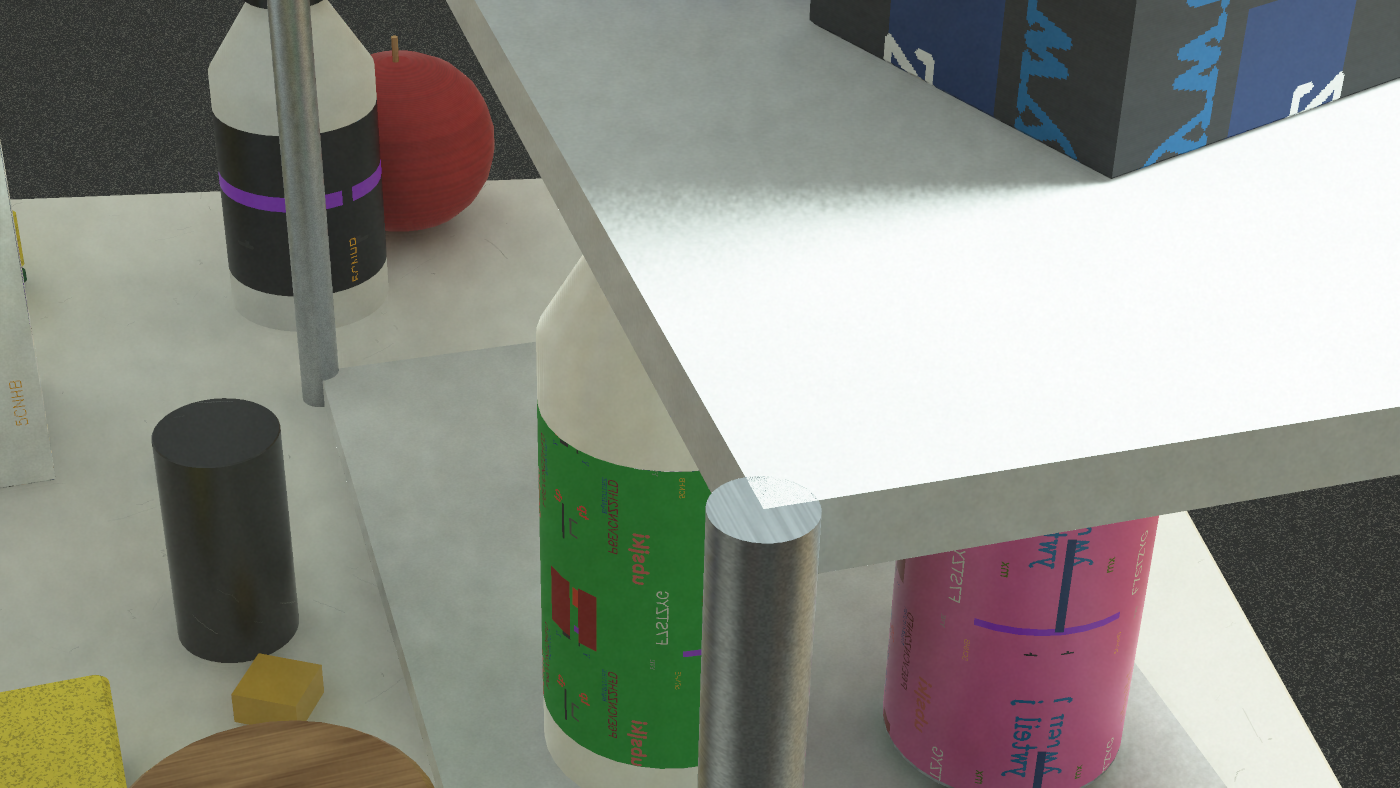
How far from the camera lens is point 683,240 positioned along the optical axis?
0.984ft

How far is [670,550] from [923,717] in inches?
3.68

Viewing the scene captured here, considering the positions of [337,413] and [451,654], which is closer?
[451,654]

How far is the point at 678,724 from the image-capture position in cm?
55.2

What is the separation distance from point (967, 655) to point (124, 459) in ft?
1.041

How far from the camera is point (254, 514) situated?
608mm

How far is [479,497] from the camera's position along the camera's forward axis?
68.8 centimetres

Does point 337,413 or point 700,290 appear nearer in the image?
point 700,290

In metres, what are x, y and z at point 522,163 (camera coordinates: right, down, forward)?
(-0.199, -0.259, 2.404)

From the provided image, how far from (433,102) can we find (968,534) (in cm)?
59.5

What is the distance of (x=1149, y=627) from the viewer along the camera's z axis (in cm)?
65.6

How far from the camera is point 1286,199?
0.315 meters

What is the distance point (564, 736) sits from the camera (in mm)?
572

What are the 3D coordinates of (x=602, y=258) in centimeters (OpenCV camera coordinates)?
(-1.4, -1.9, 30.6)

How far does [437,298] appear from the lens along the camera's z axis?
81.6 centimetres

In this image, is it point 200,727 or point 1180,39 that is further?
point 200,727

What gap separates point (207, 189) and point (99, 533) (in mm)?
1705

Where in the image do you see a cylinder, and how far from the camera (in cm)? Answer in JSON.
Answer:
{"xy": [226, 528], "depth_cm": 60.6}
